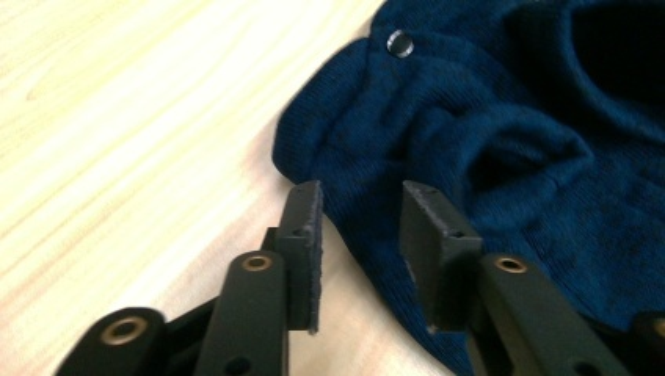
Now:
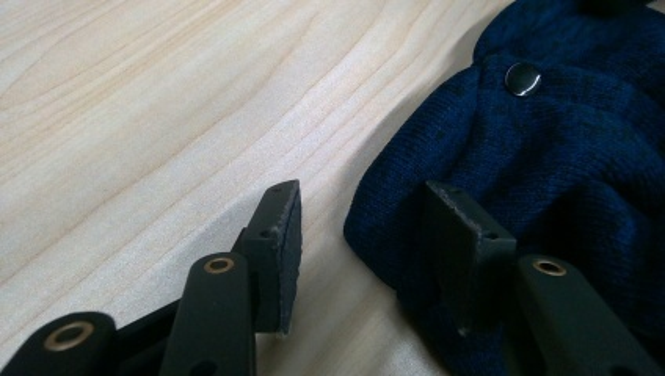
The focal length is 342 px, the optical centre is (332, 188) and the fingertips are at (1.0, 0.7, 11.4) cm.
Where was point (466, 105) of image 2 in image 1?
[354, 62]
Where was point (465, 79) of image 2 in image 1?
[355, 45]
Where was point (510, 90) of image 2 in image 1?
[391, 52]
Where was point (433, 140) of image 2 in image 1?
[328, 85]
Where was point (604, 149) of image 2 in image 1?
[442, 85]
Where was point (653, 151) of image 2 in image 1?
[486, 89]
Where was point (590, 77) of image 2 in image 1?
[444, 39]
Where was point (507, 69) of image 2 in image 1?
[388, 37]
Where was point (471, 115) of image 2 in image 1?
[359, 69]
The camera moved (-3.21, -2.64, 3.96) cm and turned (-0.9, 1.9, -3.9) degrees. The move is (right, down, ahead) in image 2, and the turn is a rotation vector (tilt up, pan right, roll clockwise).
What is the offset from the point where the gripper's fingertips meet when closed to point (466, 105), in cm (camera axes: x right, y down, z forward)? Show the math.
In image 1: (354, 62)
Lens distortion: small
With the camera's turn undone = (354, 62) rotated by (0.9, -1.9, 3.9) degrees = (351, 58)
Disparity in x = 351 - 466 = -115 px
Pixels from centre = 351 - 332 = 19 px
Depth = (focal length · move right - pixels from centre · move ahead) / disparity = (342 · (-3.21) - 19 · 3.96) / (-115) = (-1097.82 - 75.24) / (-115) = -1173.06 / (-115) = 10.2 cm
Right of the camera = (x - centre x) · depth / focal length = (466 - 332) · 10.2 / 342 = 4.0 cm
Down from the camera = (y - centre y) · depth / focal length = (105 - 188) · 10.2 / 342 = -2.5 cm
From the fingertips = (right, down, depth) - fingertips = (4.0, -2.5, 10.2) - (1.0, 0.7, 11.4) = (3.0, -3.2, -1.2) cm
Would closing now pinch that exact spot? no
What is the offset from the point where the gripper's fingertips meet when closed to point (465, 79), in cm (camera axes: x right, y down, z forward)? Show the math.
In image 1: (355, 45)
Lens distortion: small
With the camera's turn undone = (355, 45) rotated by (0.9, -1.9, 3.9) degrees = (354, 40)
Disparity in x = 354 - 465 = -111 px
Pixels from centre = 354 - 332 = 22 px
Depth = (focal length · move right - pixels from centre · move ahead) / disparity = (342 · (-3.21) - 22 · 3.96) / (-111) = (-1097.82 - 87.12) / (-111) = -1184.94 / (-111) = 10.7 cm
Right of the camera = (x - centre x) · depth / focal length = (465 - 332) · 10.7 / 342 = 4.2 cm
Down from the camera = (y - centre y) · depth / focal length = (79 - 188) · 10.7 / 342 = -3.4 cm
From the fingertips = (right, down, depth) - fingertips = (4.2, -3.4, 10.7) - (1.0, 0.7, 11.4) = (3.2, -4.1, -0.7) cm
Would closing now pinch that exact spot? no
